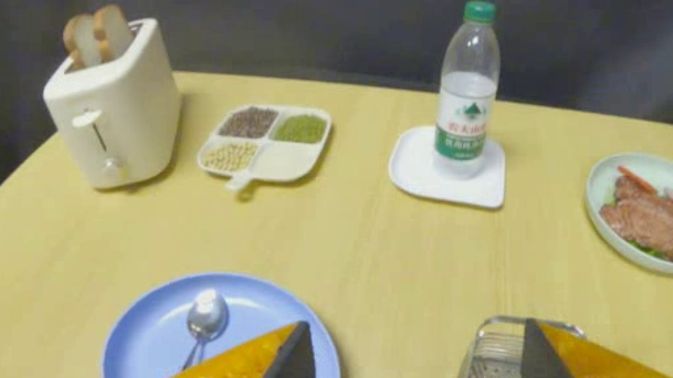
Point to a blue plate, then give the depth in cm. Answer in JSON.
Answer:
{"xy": [159, 336], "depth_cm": 35.8}

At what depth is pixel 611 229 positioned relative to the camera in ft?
1.298

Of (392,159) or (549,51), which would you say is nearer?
(392,159)

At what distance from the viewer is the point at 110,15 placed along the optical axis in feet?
1.585

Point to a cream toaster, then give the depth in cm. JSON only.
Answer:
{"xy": [114, 106], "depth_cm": 45.3}

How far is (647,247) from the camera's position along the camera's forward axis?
14.53 inches

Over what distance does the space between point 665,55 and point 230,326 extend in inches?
29.53

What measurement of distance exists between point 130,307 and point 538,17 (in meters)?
0.694

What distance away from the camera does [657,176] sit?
0.453 m

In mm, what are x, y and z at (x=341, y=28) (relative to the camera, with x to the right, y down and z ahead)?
(-1, -314, 692)

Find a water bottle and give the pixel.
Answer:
(466,91)

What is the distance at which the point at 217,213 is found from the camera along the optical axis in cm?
49.8

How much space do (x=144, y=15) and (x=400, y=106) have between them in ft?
1.954

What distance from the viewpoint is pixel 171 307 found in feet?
1.238

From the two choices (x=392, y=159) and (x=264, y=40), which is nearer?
(x=392, y=159)

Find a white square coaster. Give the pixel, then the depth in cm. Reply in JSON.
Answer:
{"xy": [421, 175], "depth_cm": 52.1}

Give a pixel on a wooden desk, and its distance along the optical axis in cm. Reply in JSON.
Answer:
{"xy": [383, 271], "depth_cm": 41.9}

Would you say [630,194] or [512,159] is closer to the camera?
[630,194]

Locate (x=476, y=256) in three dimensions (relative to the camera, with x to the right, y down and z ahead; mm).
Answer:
(141, 81, 419)

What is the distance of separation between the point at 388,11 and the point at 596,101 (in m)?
0.401

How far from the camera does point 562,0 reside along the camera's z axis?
52.9 centimetres

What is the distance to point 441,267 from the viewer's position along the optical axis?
0.414 meters
